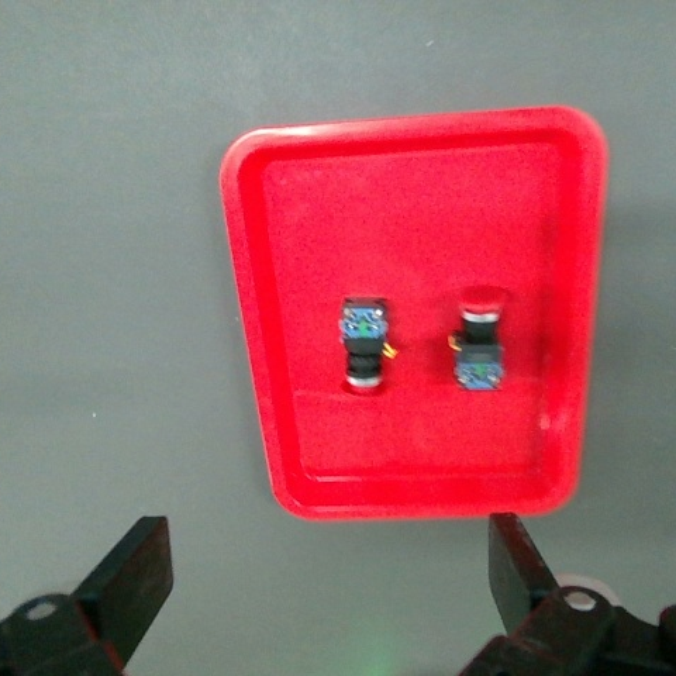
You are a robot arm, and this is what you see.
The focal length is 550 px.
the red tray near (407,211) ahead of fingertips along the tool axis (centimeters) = 26.3
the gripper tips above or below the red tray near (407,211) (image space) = below
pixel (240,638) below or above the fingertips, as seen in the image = below
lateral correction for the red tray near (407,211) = right
